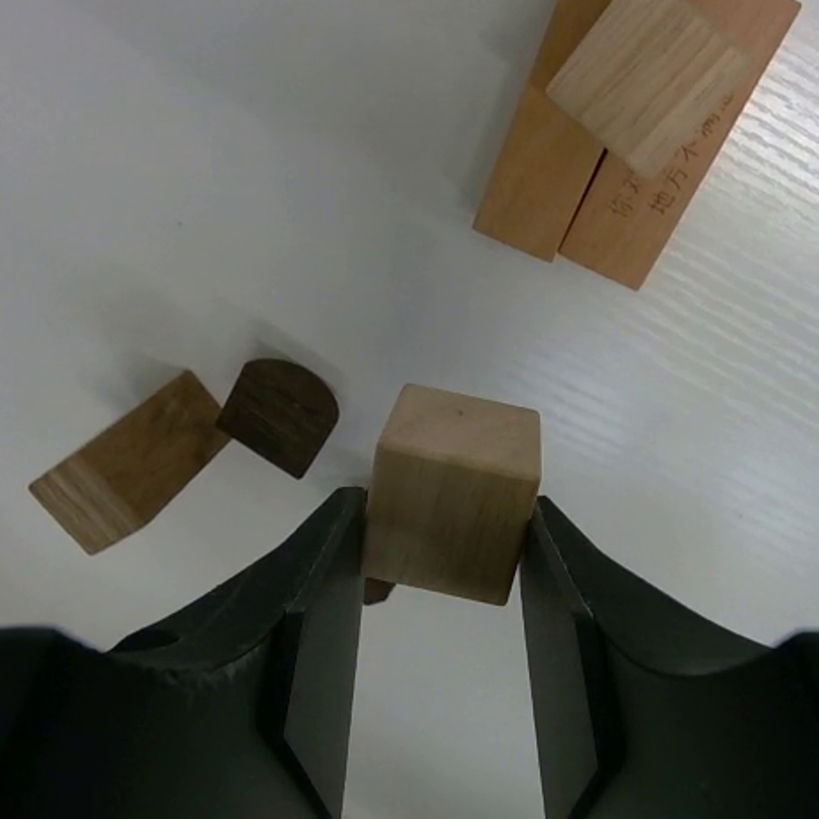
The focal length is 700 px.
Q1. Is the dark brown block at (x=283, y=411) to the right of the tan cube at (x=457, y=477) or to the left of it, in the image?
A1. left

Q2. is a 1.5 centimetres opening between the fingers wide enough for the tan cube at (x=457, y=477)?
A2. No

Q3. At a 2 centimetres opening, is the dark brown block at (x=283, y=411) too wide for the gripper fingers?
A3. Yes

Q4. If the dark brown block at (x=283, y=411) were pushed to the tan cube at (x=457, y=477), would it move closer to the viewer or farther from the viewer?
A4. closer

